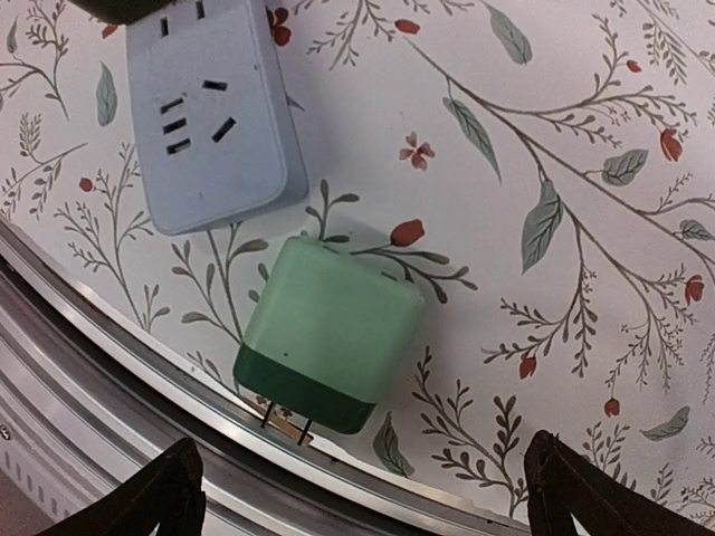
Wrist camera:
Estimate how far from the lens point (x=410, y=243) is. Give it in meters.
0.117 m.
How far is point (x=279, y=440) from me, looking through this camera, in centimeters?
15.4 cm.
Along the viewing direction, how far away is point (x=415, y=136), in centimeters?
11.4 cm.
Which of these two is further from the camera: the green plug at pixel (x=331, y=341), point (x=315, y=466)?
Point (x=315, y=466).
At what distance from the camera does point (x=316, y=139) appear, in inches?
4.6 in.
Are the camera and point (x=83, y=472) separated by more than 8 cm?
Yes.
